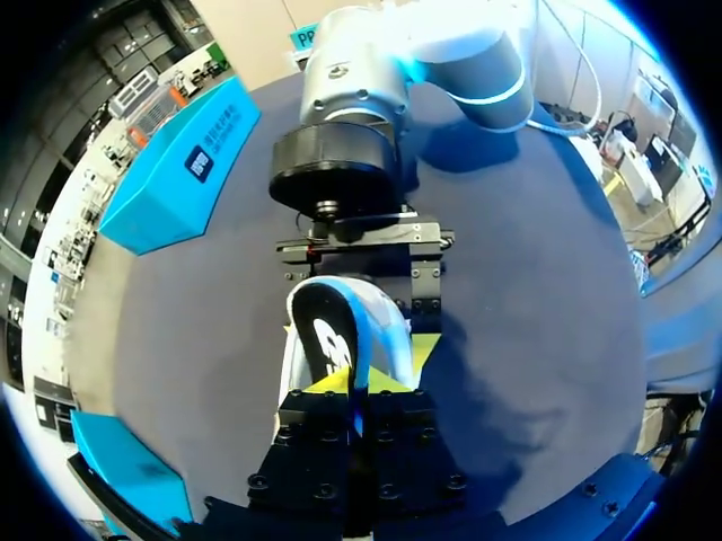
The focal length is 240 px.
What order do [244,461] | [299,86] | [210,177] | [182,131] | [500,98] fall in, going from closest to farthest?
[500,98] < [244,461] < [182,131] < [210,177] < [299,86]

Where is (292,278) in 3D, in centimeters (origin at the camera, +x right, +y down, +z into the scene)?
(-5.2, 0.2, 18.3)

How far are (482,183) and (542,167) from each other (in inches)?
4.50

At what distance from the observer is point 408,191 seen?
0.265 metres

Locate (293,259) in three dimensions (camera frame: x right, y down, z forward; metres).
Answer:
(-0.050, -0.013, 0.179)

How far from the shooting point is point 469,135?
280 mm

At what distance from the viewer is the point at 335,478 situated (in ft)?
0.157

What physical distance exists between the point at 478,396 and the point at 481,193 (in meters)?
0.218

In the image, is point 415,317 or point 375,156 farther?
point 415,317

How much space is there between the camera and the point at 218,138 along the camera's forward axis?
339mm

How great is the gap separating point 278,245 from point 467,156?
0.263 meters

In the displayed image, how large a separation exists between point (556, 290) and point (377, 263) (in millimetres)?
195

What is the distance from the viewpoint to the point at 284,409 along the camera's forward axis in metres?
0.072

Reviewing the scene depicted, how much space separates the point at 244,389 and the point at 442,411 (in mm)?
206

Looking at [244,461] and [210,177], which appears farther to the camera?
[210,177]

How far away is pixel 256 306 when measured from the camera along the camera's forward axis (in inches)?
10.06

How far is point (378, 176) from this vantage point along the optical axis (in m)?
0.105

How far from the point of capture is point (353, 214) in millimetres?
150

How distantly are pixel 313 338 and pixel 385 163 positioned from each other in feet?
0.303

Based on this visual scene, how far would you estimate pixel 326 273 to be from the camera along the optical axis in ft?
0.816

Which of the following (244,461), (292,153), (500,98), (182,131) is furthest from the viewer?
(182,131)

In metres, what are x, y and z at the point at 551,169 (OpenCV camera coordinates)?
(0.272, -0.151, 0.230)
